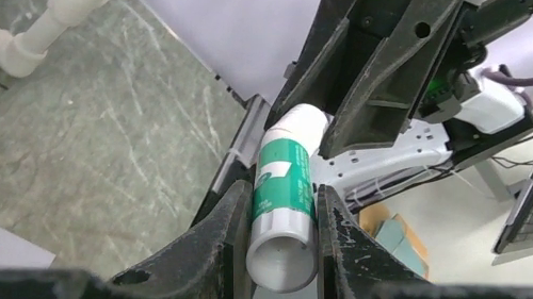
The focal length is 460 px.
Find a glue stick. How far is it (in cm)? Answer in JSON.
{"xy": [283, 226], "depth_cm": 10.5}
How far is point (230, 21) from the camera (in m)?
0.805
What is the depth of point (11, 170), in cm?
45.8
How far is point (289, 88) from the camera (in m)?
0.201
